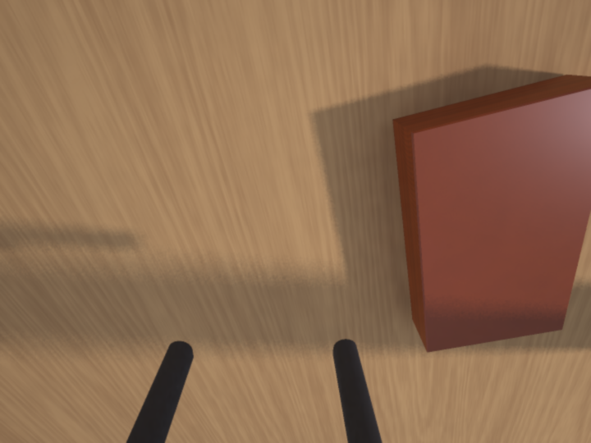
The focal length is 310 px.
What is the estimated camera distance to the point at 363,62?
15.6 centimetres

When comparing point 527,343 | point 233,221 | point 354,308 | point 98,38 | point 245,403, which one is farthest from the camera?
point 245,403

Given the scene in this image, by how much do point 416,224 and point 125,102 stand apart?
0.561ft

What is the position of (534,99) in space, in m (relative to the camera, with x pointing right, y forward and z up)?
(0.107, 0.137, 0.055)

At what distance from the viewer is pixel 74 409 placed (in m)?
0.301

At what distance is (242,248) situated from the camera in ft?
0.691

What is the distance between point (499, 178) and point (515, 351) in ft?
0.641

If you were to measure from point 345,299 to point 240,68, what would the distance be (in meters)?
0.172

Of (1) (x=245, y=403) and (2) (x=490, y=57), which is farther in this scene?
(1) (x=245, y=403)

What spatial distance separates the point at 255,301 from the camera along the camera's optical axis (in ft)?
0.768

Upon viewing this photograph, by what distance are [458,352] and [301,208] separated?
0.640 feet

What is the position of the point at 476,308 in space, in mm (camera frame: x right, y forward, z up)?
(116, 195, -55)

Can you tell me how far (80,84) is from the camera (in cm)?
16.0

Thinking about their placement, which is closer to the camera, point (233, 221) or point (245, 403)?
point (233, 221)

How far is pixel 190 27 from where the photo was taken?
0.148 metres

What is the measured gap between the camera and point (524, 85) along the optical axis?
16.0cm

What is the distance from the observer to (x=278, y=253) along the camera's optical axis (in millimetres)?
213
